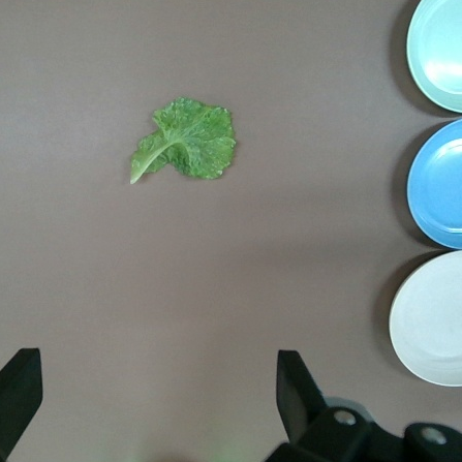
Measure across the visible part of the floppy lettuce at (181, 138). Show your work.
Actual size ≈ 14.1 cm
Opposite edges: (138, 141), (233, 135)
Apparent size = √((233 - 138)² + (141 - 135)²) = 95 px
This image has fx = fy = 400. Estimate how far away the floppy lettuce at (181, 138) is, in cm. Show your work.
Depth = focal length × actual size / apparent size = 400 × 14.1 / 95 = 59.4 cm
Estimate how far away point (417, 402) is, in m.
0.670
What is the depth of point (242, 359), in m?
0.659
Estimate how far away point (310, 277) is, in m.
0.634
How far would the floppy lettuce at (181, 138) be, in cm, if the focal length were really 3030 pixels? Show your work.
Depth = focal length × actual size / apparent size = 3030 × 14.1 / 95 = 449.7 cm
